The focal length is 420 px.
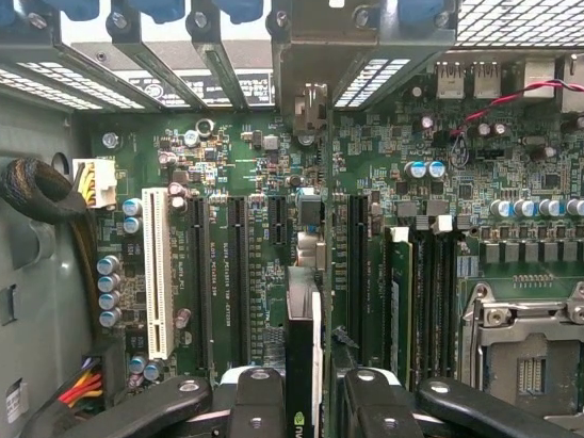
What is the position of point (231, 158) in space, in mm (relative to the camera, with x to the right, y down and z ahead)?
(-31, -31, 215)

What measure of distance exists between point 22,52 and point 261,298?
15.4 centimetres

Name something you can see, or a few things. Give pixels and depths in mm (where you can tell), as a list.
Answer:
- motherboard [265, 164]: 216 mm
- processor socket [531, 357]: 227 mm
- gpu [302, 345]

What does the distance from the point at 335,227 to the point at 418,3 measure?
5.28 inches

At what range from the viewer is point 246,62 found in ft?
0.42

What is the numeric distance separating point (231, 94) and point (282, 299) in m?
0.11

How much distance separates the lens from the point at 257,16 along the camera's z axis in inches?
3.93

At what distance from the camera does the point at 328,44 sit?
0.342ft

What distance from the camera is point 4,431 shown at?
15.7 cm

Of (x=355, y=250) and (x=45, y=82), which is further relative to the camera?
(x=355, y=250)

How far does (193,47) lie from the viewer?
0.376ft

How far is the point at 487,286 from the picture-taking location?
224 mm

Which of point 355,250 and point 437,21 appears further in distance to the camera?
point 355,250

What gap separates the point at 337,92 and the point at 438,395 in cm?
11.5

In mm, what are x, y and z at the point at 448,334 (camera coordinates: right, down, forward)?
(83, 61, 224)

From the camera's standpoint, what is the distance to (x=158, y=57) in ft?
0.40

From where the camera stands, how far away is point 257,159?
216 millimetres

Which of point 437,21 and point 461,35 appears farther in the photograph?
point 461,35
